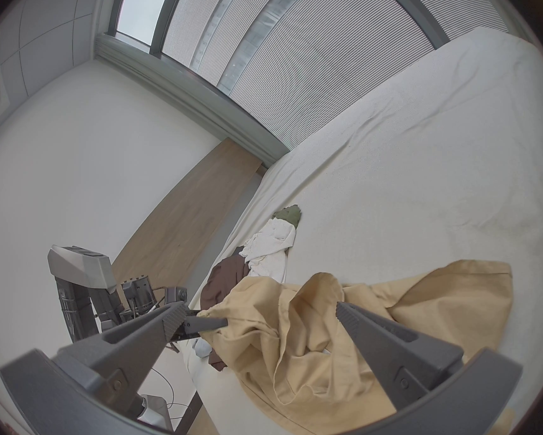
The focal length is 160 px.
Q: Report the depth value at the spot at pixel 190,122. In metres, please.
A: Estimated at 1.251 metres.
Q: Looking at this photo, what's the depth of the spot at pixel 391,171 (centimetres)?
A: 30.6 centimetres.
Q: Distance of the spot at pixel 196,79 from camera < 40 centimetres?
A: No
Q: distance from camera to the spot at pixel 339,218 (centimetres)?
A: 36.3 centimetres, roughly.
